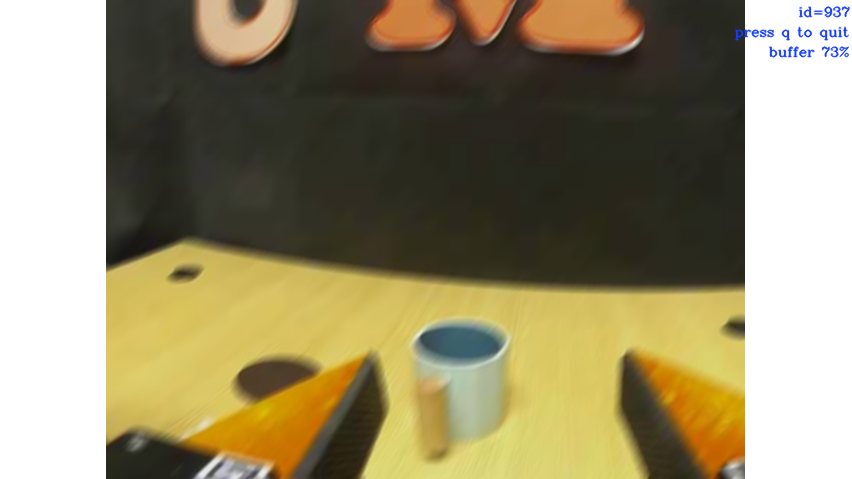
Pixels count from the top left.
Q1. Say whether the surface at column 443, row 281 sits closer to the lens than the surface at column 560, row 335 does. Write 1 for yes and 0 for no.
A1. 0

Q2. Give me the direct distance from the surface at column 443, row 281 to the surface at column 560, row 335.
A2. 243 mm

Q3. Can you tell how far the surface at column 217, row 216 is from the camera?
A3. 872 mm

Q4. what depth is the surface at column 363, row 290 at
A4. 709 mm

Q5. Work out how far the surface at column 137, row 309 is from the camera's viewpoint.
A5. 572 mm

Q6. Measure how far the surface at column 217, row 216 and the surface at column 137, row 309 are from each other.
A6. 346 mm

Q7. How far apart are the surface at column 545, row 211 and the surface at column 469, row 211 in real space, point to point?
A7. 113 mm

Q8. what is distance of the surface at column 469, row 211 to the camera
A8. 677 mm

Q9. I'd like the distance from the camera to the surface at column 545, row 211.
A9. 635 mm

